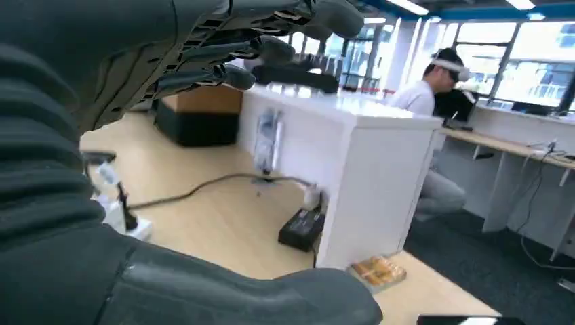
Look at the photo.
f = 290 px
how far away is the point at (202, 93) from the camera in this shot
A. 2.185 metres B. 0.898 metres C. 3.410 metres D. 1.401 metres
B. 0.898 metres
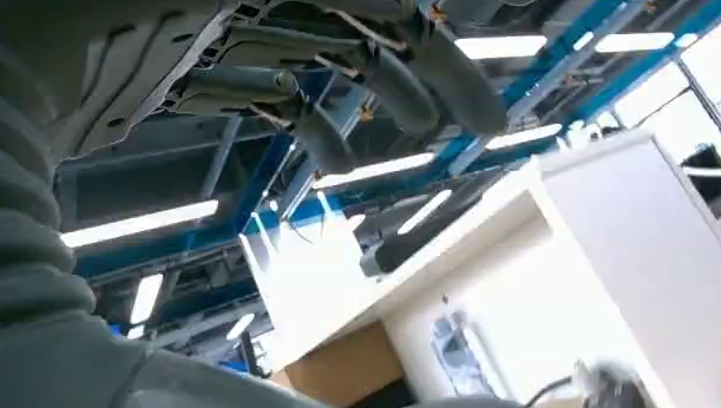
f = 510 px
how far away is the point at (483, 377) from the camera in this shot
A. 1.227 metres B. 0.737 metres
B. 0.737 metres
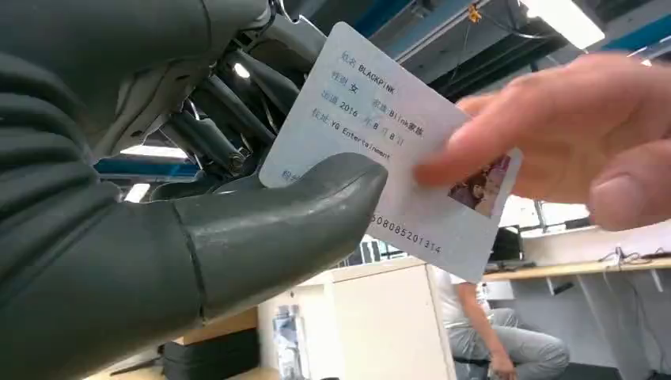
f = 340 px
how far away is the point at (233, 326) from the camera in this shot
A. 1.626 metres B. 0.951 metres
B. 0.951 metres
